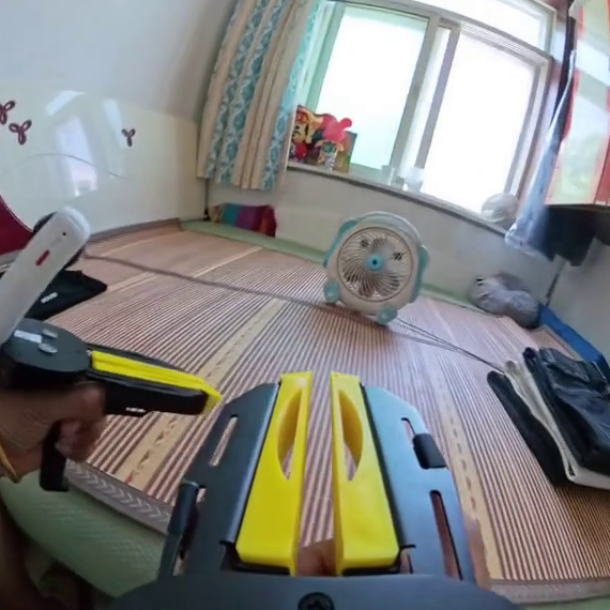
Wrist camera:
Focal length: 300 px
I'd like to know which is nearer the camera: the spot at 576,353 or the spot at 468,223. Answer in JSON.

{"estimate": "spot at 576,353"}

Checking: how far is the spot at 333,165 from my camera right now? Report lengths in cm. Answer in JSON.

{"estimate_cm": 206}

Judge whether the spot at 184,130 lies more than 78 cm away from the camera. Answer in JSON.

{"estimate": true}

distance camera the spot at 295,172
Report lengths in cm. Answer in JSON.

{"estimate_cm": 204}

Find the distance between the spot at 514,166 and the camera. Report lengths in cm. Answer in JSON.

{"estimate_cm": 193}

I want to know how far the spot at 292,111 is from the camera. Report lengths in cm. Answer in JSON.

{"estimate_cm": 188}

